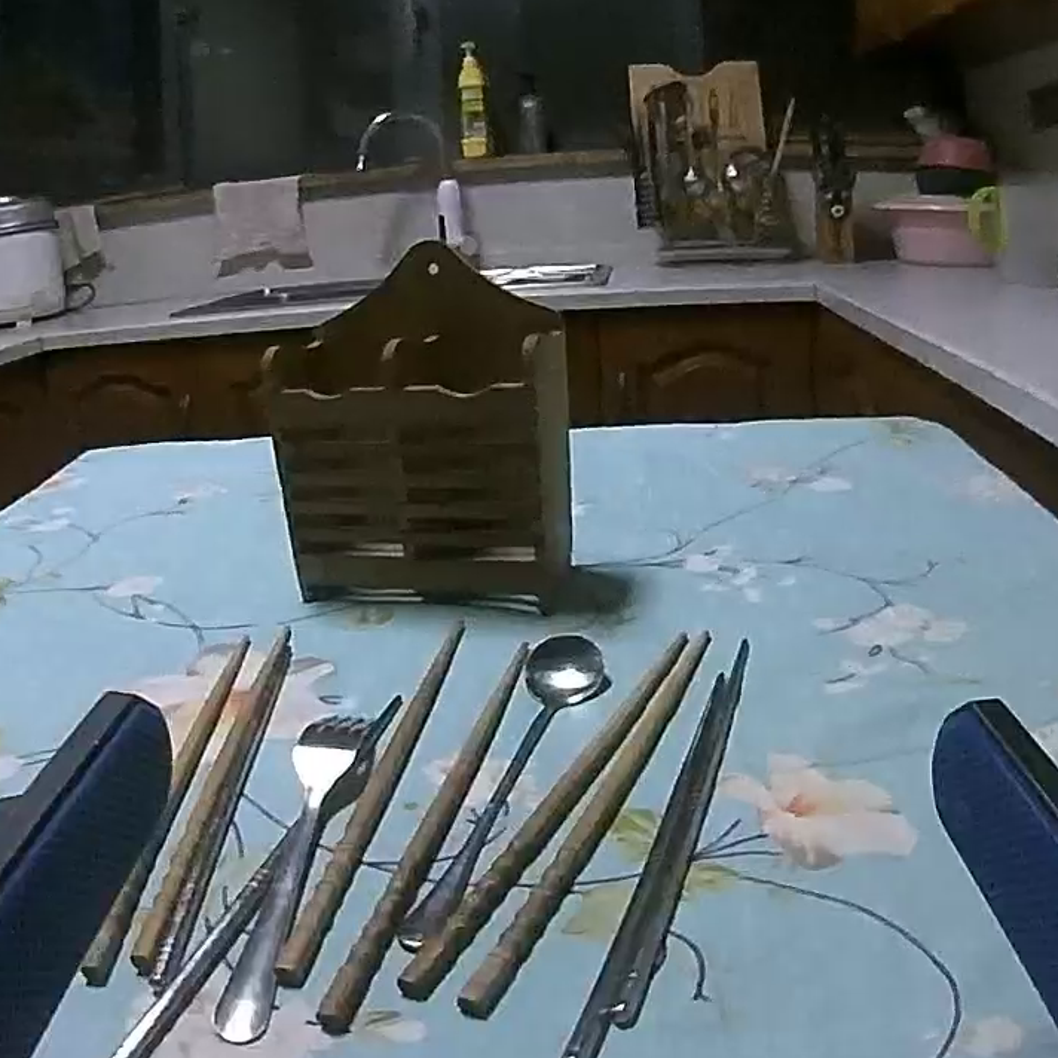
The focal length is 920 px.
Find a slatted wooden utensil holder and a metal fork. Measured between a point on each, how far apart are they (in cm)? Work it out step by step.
Slatted wooden utensil holder: at (416, 419), depth ~ 44.5 cm
Metal fork: at (324, 755), depth ~ 33.5 cm
Offset in the image plane ~ 13.5 cm
Depth offset = 44.5 - 33.5 = 11.0 cm
Total distance = sqrt(offset in the image plane**2 + depth offset**2) = sqrt(13.5**2 + 11.0**2) = 17.4 cm
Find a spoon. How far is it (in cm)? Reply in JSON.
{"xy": [565, 667], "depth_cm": 38.6}
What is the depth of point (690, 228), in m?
1.795
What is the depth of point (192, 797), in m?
0.306
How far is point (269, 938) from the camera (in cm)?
23.5
